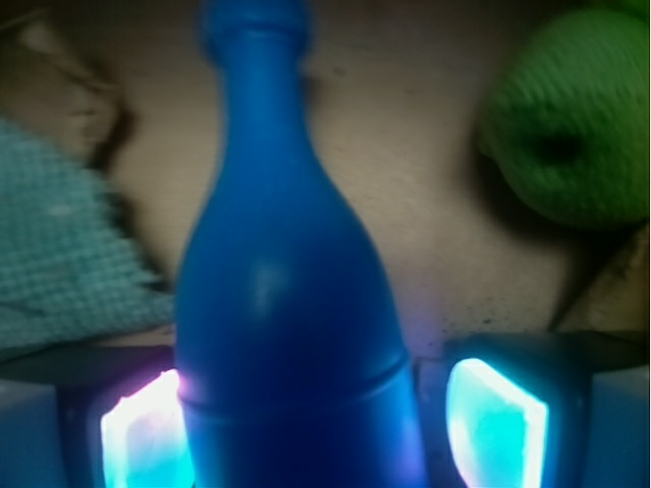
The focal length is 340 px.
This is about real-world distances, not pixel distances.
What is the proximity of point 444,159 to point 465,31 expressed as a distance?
0.038 meters

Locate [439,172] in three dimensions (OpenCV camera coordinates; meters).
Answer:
(0.035, -0.021, 0.090)

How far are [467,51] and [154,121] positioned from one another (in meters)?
0.090

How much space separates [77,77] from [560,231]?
5.66 inches

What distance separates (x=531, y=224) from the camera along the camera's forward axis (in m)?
0.089

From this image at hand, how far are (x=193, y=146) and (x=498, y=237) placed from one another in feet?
0.285

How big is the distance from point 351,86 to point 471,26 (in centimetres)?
4.0

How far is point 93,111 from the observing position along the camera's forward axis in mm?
91

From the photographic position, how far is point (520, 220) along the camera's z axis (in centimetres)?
8.9

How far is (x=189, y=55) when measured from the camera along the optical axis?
0.299 ft

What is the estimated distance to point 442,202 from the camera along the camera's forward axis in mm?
90

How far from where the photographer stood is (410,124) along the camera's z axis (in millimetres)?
90

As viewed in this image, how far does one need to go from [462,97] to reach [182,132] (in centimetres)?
7.8

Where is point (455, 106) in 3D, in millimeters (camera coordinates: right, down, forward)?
(40, -39, 90)

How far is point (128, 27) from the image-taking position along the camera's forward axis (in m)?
0.091

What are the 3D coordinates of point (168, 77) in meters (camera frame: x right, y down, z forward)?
(-0.039, -0.048, 0.091)

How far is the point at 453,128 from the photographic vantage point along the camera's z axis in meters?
0.090

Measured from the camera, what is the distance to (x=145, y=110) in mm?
91
